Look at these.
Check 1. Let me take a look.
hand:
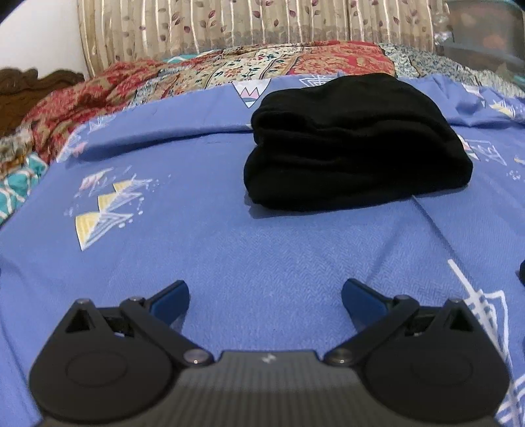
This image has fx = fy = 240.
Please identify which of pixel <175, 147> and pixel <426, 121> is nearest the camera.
Pixel <426, 121>.
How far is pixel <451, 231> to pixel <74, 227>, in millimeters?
Approx. 374 millimeters.
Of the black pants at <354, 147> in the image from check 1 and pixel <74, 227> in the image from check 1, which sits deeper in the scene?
Pixel <74, 227> in the image from check 1.
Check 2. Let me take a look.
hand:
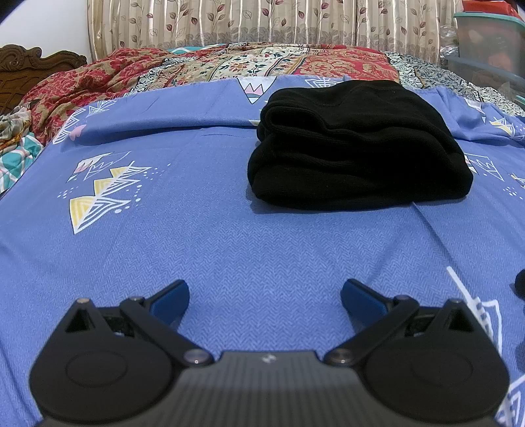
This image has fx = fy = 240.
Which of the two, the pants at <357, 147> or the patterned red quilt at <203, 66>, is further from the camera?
The patterned red quilt.
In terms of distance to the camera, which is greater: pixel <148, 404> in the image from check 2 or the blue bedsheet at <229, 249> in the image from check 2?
The blue bedsheet at <229, 249> in the image from check 2.
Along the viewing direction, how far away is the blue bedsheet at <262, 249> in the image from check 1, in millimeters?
Approx. 174 millimeters.
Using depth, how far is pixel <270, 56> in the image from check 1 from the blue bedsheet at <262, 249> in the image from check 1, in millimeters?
Approx. 541 millimeters.
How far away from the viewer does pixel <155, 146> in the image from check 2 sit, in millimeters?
Approx. 343 millimeters.
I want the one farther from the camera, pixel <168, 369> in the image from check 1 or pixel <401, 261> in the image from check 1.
Pixel <401, 261> in the image from check 1.
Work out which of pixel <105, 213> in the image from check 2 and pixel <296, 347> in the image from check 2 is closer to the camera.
Pixel <296, 347> in the image from check 2.
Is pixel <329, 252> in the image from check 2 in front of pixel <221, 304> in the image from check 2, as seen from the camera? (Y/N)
N.
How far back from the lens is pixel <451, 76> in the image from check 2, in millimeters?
Approx. 525 millimeters.
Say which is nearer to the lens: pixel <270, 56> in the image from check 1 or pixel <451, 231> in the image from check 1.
Pixel <451, 231> in the image from check 1.
